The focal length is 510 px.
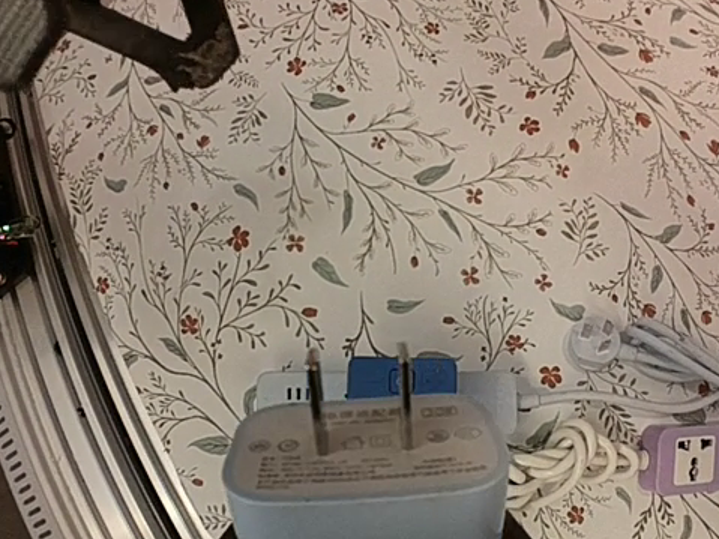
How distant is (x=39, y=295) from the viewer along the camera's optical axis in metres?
0.404

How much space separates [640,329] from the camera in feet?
1.032

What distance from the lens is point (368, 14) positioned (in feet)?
1.420

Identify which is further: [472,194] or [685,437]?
[472,194]

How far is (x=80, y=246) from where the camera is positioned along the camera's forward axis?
40.9 centimetres

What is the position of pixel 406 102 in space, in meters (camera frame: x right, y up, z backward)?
(0.038, 0.137, -0.405)

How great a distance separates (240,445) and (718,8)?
23.48 inches

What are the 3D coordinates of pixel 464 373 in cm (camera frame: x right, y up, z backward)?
(7.0, -6.9, -33.1)

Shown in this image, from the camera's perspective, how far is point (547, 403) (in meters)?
0.335

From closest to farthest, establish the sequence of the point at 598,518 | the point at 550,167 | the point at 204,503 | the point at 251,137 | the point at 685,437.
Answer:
1. the point at 685,437
2. the point at 598,518
3. the point at 204,503
4. the point at 550,167
5. the point at 251,137

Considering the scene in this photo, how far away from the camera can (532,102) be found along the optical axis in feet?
1.291

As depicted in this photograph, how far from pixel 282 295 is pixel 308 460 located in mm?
312

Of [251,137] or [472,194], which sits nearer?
[472,194]

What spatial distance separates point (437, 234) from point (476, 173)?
0.059 m

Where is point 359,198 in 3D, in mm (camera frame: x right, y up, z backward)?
(0, 54, -389)

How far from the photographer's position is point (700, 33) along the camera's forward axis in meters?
0.394

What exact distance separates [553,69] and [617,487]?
342 millimetres

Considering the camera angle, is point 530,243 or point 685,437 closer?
point 685,437

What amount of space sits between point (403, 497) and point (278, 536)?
19mm

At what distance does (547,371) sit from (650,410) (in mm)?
85

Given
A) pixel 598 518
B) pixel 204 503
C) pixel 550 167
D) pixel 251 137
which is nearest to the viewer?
pixel 598 518

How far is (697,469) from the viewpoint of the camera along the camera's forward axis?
0.936 ft

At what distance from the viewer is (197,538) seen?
341 millimetres
